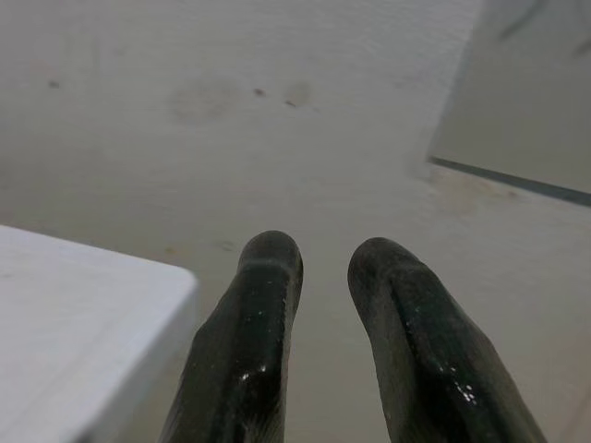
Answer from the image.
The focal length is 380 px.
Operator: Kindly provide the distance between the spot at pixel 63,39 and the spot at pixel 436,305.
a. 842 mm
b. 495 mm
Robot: b. 495 mm
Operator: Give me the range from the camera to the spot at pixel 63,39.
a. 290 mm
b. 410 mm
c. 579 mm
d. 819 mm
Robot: b. 410 mm
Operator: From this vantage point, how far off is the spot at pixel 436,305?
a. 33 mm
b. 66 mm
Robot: b. 66 mm
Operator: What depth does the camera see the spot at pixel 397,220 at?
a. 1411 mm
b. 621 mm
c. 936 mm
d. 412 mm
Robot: d. 412 mm
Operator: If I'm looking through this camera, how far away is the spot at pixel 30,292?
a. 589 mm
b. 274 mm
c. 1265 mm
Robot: b. 274 mm
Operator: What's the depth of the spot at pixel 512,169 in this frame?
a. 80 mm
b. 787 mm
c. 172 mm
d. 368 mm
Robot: d. 368 mm
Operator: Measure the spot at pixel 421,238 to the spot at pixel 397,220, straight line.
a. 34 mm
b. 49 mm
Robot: a. 34 mm
